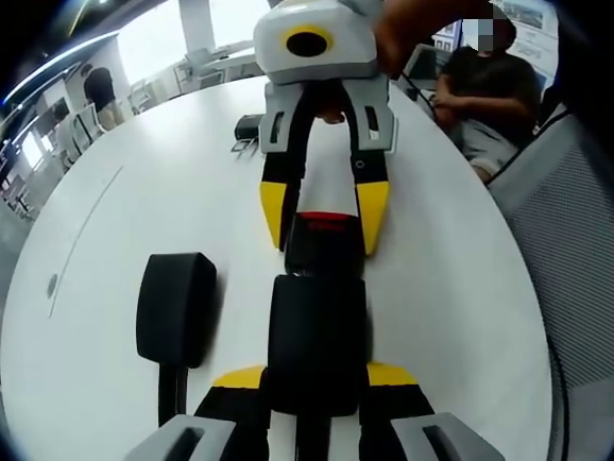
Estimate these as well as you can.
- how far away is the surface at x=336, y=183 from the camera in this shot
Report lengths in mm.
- approximately 205 mm
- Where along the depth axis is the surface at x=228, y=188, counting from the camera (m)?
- approximately 0.211 m
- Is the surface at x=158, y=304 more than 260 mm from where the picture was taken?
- no
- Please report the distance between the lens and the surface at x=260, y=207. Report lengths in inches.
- approximately 7.5 in
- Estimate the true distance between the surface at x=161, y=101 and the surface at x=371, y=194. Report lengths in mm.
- approximately 4235 mm
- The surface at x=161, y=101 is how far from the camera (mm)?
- approximately 2755 mm
